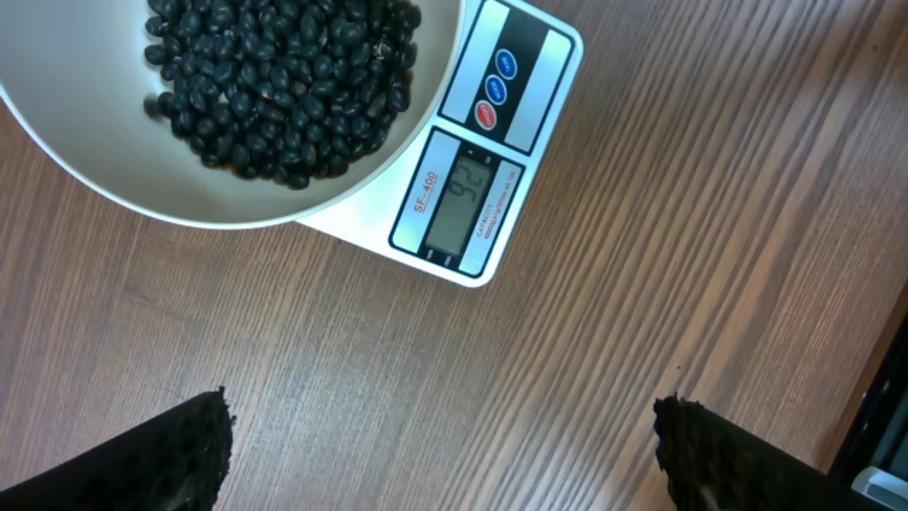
gripper to the bowl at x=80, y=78 move?? left right up down fwd back left by 15.1 cm, up by 5.6 cm, forward by 12.6 cm
pointing line of jaws within 3.2 cm of the scale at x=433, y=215
Reply YES or NO. YES
What is the forward (approach-axis) distance from the jaw tips to the scale? around 16.4 cm
